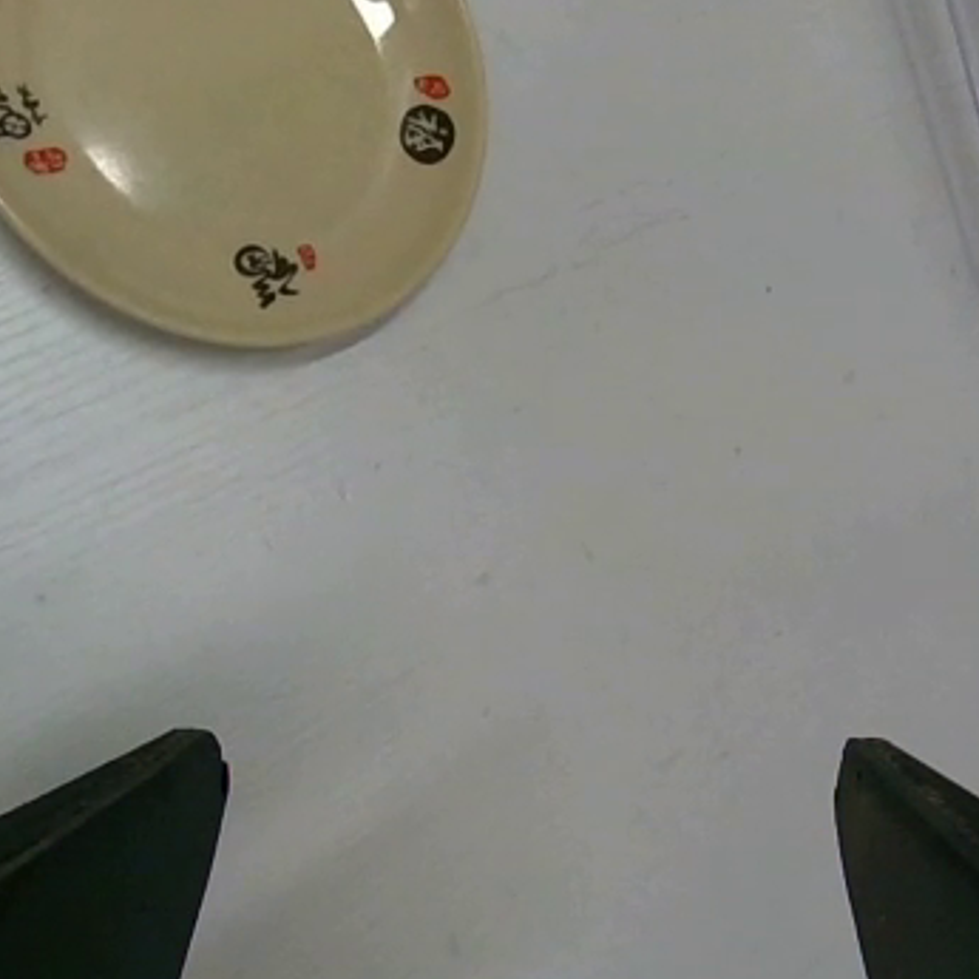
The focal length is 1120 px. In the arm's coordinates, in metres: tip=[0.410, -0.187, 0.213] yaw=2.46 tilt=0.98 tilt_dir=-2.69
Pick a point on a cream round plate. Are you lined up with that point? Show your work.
Cream round plate: at (228, 134)
Spot straight below the gripper: (178, 676)
Offset right in the picture ~ 0.014 m
Offset up in the picture ~ 0.153 m
Picture right, in the arm's axes = (cos(yaw), sin(yaw)) = (cos(2.46), sin(2.46)) = (-0.777, 0.630)
Picture up, in the arm's axes = (-sin(yaw), cos(yaw)) = (-0.630, -0.777)
Move = offset right * picture right + offset up * picture up = 0.014 * (-0.777, 0.630) + 0.153 * (-0.630, -0.777) = (-0.107, -0.110) m
Goal = tip + move = (0.410, -0.187) + (-0.107, -0.110) = (0.303, -0.297) m
Length of the move = sqrt((-0.107)**2 + (-0.110)**2) = 0.153 m
Lined up (within 0.02 m)? 0.153 >= 0.02, so no
